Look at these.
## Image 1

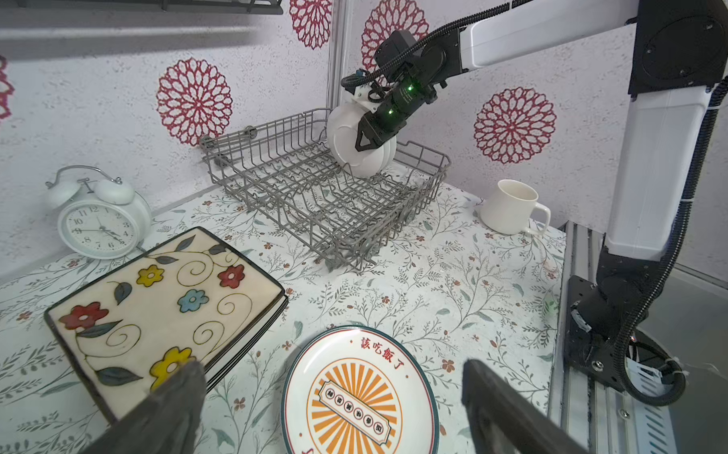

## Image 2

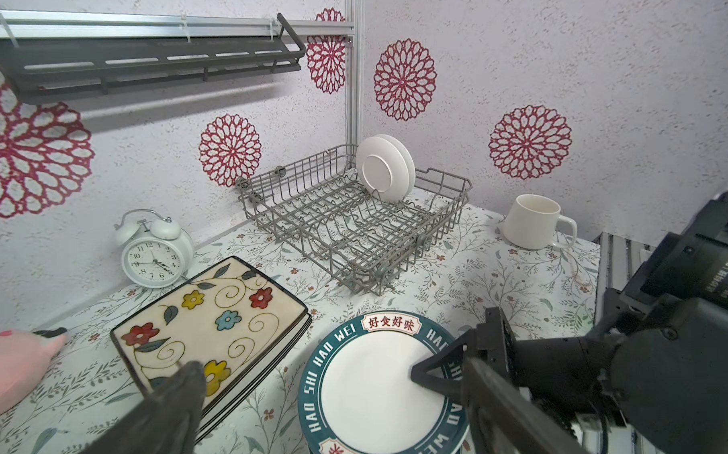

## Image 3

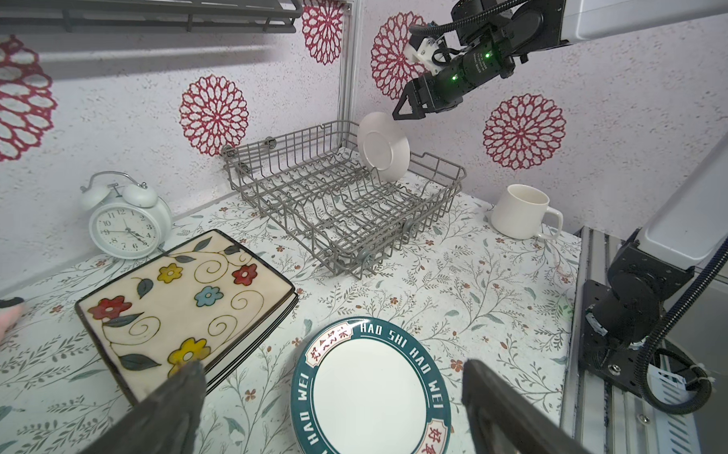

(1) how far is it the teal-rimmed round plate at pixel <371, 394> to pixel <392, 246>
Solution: around 25.9 cm
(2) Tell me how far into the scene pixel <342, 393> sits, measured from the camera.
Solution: around 33.2 cm
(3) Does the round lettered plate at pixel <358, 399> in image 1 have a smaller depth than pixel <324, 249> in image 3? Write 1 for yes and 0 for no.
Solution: 1
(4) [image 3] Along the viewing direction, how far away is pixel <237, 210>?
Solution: around 60.6 cm
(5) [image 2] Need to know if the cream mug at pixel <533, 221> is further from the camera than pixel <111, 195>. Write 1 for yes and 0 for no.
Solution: 1
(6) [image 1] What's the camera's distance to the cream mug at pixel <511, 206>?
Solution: around 61.5 cm
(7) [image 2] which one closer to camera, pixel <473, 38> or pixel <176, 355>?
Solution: pixel <176, 355>
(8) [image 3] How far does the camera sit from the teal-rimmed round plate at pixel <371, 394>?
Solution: around 33.7 cm
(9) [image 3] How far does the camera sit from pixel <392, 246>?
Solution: around 53.9 cm
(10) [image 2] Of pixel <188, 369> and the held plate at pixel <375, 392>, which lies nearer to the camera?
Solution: pixel <188, 369>
